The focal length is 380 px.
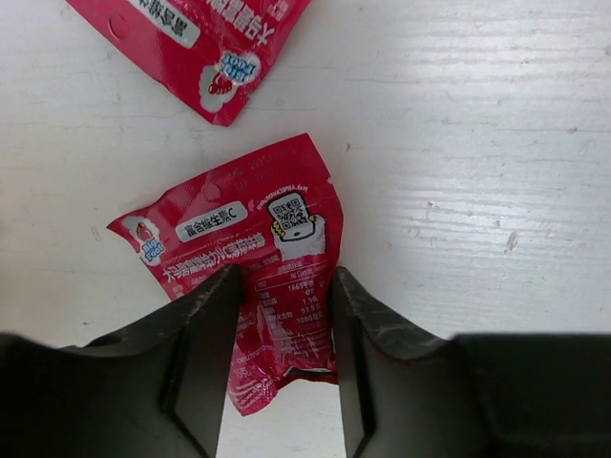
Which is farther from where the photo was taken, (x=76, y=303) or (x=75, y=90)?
(x=76, y=303)

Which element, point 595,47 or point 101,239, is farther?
point 101,239

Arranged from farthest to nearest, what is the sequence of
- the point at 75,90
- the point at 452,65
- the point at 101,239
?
the point at 101,239 > the point at 75,90 > the point at 452,65

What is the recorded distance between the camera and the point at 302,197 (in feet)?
0.407

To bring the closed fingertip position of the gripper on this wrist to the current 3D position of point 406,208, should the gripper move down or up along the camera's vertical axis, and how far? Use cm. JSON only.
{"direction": "up", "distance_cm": 2.5}

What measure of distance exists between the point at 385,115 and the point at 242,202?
56 mm

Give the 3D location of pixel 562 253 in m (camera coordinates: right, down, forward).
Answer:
(0.095, 0.007, 0.133)

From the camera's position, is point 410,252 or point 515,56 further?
point 410,252

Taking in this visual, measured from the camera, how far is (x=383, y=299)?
0.151 m

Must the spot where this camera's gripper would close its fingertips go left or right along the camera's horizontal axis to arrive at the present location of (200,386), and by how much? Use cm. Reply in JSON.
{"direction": "left", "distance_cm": 2.0}

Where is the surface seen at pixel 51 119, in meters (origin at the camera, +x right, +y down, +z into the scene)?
(-0.095, -0.043, 0.142)

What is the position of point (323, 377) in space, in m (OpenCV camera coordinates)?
(0.010, 0.056, 0.145)

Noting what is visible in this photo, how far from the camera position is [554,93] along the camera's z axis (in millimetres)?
114

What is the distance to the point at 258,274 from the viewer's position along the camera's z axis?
0.135 metres

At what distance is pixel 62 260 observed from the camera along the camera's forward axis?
0.551 ft

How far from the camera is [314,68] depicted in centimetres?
12.2

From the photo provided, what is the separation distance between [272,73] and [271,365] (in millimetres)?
107

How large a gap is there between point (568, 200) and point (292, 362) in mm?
113

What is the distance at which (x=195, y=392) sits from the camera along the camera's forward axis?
0.297 ft

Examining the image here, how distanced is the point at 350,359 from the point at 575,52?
0.362 ft

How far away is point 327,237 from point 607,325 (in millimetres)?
113

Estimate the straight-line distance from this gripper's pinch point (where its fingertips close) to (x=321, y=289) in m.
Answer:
0.022

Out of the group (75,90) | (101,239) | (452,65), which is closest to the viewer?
(452,65)

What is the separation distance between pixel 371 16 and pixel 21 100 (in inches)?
5.19

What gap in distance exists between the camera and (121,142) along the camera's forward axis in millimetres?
142

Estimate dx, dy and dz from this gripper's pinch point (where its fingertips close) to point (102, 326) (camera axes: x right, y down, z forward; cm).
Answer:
(-8.9, 2.9, 3.0)

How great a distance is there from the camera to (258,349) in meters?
0.145
